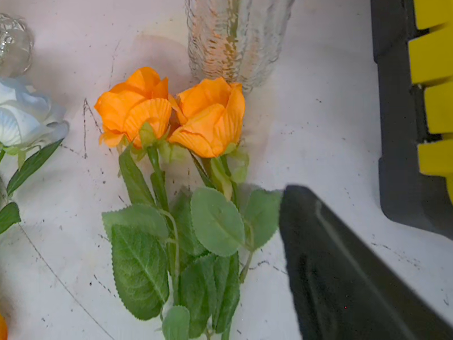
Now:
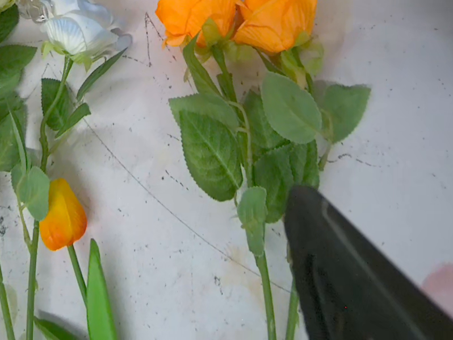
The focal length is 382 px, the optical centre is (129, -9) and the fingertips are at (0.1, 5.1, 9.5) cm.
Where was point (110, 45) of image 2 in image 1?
[45, 134]
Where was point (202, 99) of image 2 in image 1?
[135, 210]
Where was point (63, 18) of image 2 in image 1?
out of view
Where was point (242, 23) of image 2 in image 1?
[177, 128]
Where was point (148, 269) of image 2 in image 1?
out of view
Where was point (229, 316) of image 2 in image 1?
out of view
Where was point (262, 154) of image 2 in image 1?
[189, 263]
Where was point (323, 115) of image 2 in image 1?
[245, 226]
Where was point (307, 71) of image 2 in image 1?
[234, 180]
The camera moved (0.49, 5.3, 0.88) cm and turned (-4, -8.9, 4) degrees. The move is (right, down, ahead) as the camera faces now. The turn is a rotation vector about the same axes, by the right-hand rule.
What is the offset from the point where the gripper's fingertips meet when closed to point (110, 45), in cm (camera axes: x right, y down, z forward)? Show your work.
Same point in image 1: (45, 134)
Lens distortion: small, but non-square pixels can throw off triangulation
Estimated depth: about 34.0 cm
Right of the camera: about -1.7 cm
Down from the camera: about 4.5 cm
Offset = (right, down, depth) - fingertips = (-1.7, 4.5, 34.0) - (0.1, 5.1, 9.5) = (-1.8, -0.6, 24.5) cm
Between the fingers? no
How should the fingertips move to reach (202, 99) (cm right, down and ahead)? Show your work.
Same point in image 1: (135, 210)
Lens distortion: small, but non-square pixels can throw off triangulation
Estimated depth: about 26.3 cm
Right of the camera: about 5.0 cm
Down from the camera: about 6.9 cm
Offset = (right, down, depth) - fingertips = (5.0, 6.9, 26.3) - (0.1, 5.1, 9.5) = (4.9, 1.8, 16.8) cm
Between the fingers? no
